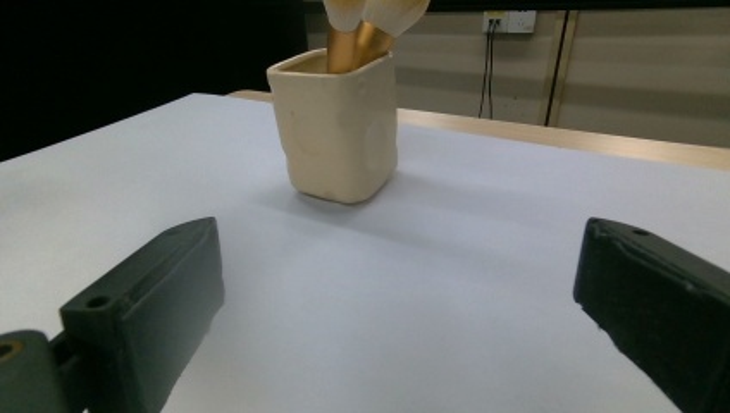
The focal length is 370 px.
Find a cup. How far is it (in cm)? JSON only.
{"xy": [336, 109], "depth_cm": 26.0}
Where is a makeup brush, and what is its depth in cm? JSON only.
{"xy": [341, 57], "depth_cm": 24.6}
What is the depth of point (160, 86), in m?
1.000
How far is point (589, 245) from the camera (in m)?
0.083
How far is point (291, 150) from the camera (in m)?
0.302
